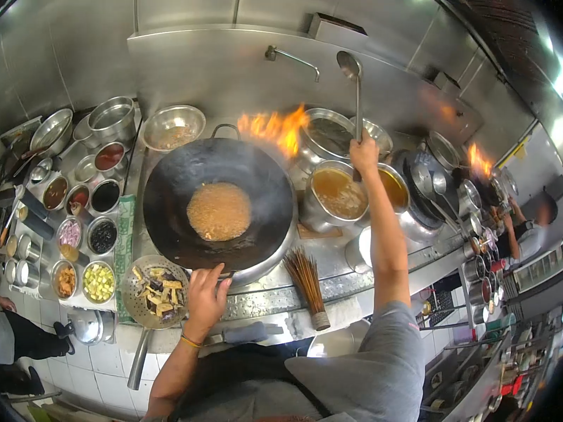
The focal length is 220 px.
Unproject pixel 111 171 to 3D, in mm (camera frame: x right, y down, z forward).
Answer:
(-671, -150, 653)

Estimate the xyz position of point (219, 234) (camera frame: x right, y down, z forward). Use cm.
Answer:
(-18.7, 7.3, 63.5)

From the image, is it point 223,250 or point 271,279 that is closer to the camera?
point 223,250

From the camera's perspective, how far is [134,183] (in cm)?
70.2

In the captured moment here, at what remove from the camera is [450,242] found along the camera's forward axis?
0.999 meters

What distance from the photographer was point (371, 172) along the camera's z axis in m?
0.460

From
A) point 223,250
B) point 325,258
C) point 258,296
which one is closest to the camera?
point 223,250

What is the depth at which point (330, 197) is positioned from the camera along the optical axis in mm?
715

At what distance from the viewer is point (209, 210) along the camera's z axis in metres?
0.665

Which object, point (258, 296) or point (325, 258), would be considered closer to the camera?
point (258, 296)

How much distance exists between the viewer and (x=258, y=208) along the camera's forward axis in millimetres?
647

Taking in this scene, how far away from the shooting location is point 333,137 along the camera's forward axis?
924mm

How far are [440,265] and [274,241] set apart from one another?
916mm

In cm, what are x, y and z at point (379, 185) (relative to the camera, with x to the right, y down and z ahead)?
(21.9, -5.5, 44.9)

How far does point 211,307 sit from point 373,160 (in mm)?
485

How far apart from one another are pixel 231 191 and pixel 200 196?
106 mm

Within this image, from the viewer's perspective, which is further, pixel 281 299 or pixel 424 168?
pixel 424 168

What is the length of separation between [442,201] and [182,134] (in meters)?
1.354

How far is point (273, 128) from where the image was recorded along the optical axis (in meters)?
0.650

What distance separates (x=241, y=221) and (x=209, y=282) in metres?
0.274

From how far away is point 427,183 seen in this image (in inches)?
37.72

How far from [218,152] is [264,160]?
16.0cm

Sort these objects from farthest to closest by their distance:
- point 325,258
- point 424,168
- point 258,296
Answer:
1. point 424,168
2. point 325,258
3. point 258,296
